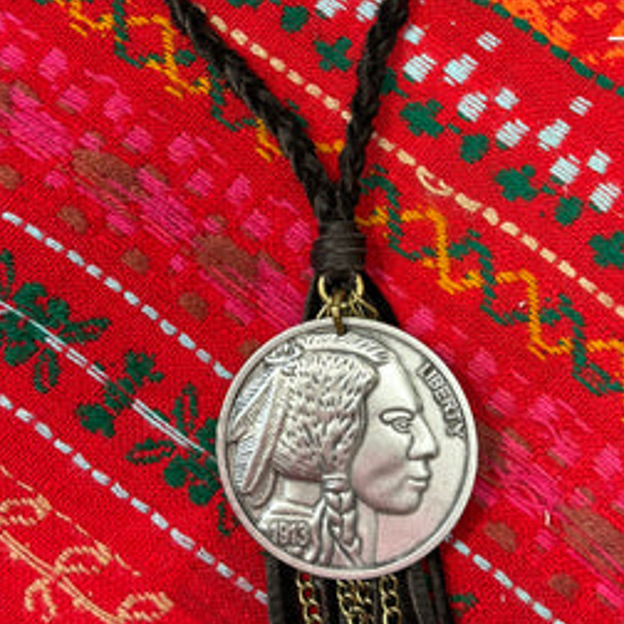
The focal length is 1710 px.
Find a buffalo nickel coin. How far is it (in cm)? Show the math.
Position in the image: (347, 449)
Opposite edges: (261, 347), (432, 548)
Size in the image = √((432 - 261)² + (548 - 347)²) = 264 px
Physical size ≈ 4.8 cm
Depth = focal length · physical size / size in the image = 1710 · 4.8 / 264 = 31.1 cm
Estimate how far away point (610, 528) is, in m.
0.317
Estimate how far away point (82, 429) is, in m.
0.323
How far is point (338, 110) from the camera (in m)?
0.324
